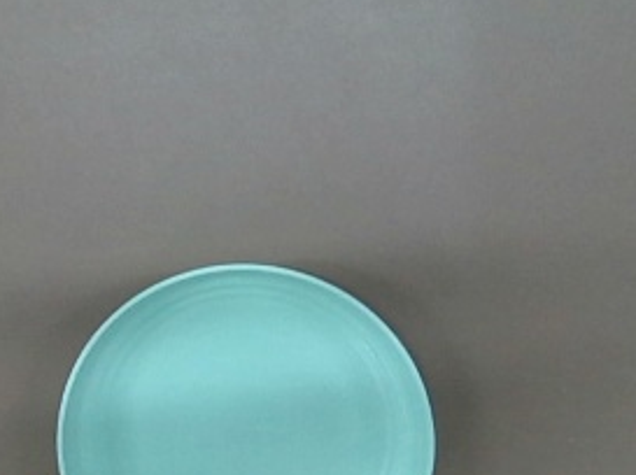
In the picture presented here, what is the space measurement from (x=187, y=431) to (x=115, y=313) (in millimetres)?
76

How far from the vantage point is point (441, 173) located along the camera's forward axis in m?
0.48

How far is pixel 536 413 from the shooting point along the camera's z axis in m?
0.50

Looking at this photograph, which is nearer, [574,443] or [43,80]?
[43,80]

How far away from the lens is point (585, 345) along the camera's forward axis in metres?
0.50

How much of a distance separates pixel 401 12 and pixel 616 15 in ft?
0.36

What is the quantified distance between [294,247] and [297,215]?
1.7cm

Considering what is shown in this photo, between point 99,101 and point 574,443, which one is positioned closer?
point 99,101

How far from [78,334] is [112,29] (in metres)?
0.16

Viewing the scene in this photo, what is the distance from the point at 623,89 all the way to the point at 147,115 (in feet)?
0.81

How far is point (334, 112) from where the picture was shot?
47.7 cm

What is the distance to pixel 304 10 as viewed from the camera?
470 mm

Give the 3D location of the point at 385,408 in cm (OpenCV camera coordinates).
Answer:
(3.5, 9.2, 48.7)

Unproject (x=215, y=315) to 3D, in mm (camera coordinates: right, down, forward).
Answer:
(-55, 42, 479)

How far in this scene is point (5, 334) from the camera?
0.48 meters

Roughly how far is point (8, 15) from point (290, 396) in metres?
0.25

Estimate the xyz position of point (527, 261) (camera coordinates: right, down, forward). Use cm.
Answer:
(11.0, 1.3, 49.4)

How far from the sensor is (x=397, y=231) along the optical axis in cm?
48.7

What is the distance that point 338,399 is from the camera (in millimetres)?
489

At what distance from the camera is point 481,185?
487 millimetres
